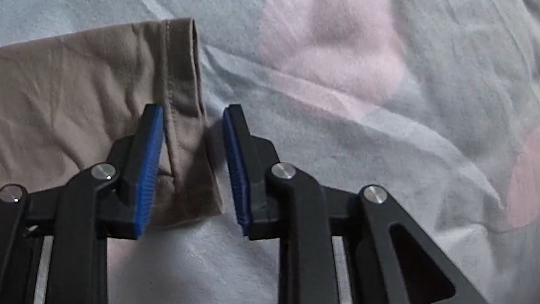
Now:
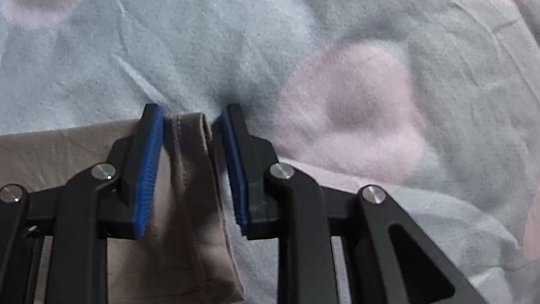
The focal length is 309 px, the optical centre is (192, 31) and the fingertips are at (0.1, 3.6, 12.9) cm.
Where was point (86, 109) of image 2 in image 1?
[83, 16]
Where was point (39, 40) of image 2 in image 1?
out of view
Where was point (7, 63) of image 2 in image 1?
out of view
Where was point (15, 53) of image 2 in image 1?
out of view
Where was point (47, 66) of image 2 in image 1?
out of view
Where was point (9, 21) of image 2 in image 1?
out of view
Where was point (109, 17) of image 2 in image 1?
out of view
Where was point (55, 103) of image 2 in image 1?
[54, 13]
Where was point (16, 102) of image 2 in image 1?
[18, 16]
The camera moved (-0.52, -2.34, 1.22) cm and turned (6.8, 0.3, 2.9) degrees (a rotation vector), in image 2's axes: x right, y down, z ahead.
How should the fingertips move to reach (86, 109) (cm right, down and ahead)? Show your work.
In image 1: (83, 16)
Lens distortion: too large to triangulate
Depth by eye ≈ 13.5 cm
Right of the camera ≈ -4.9 cm
Down from the camera ≈ 3.6 cm
Offset = (right, down, depth) − fingertips = (-4.9, 3.6, 13.5) − (0.1, 3.6, 12.9) = (-5.0, 0.0, 0.6) cm
Would closing now pinch that exact spot? no
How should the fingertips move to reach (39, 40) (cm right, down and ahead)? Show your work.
In image 1: out of view, so can't triangulate
Depth by eye ≈ 15.2 cm
Right of the camera ≈ -8.2 cm
Down from the camera ≈ 0.5 cm
Offset = (right, down, depth) − fingertips = (-8.2, 0.5, 15.2) − (0.1, 3.6, 12.9) = (-8.3, -3.1, 2.3) cm
Would closing now pinch that exact spot? no
